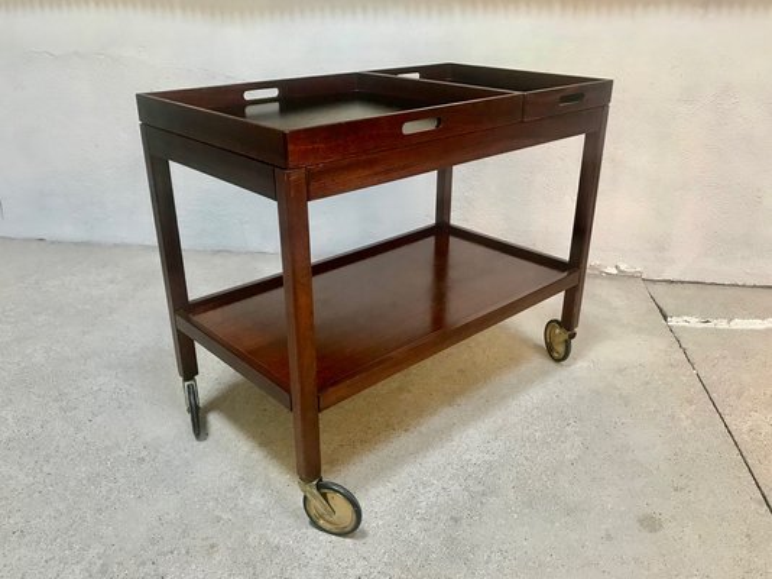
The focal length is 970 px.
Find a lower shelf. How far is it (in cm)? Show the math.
Location: (379, 309)
Opposite edges: (206, 346), (567, 265)
Apparent size = √((567 - 206)² + (346 - 265)²) = 370 px
True size ≈ 73.8 cm
Distance = focal length × true size / apparent size = 970 × 73.8 / 370 = 193.5 cm
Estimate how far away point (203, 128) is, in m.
1.565
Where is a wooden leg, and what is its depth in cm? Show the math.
Location: (299, 320)
Opposite edges: (291, 172), (311, 479)
Apparent size = √((311 - 291)² + (479 - 172)²) = 308 px
True size ≈ 49.0 cm
Distance = focal length × true size / apparent size = 970 × 49.0 / 308 = 154.3 cm
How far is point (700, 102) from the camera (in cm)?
240.3
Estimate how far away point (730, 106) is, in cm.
239.6
